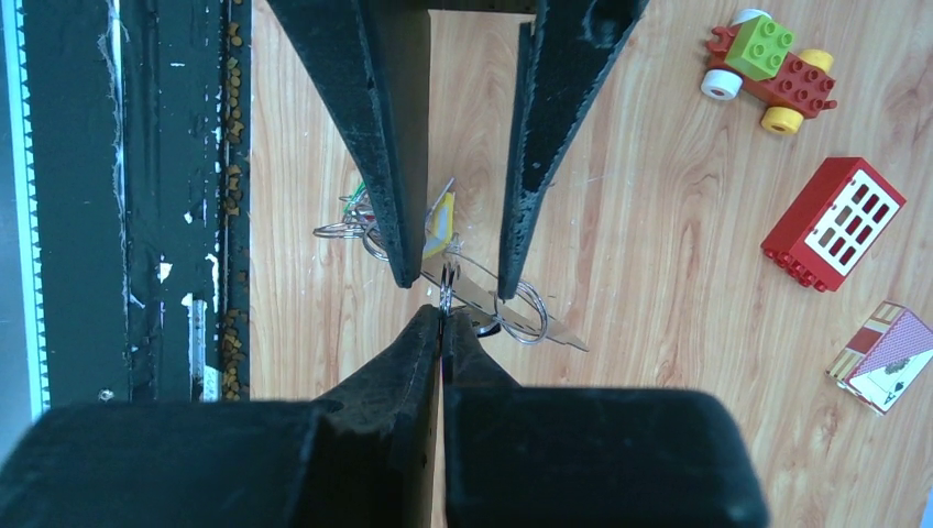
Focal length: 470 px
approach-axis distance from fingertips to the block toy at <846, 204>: 20.2cm
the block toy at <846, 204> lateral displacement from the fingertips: right by 32.3cm
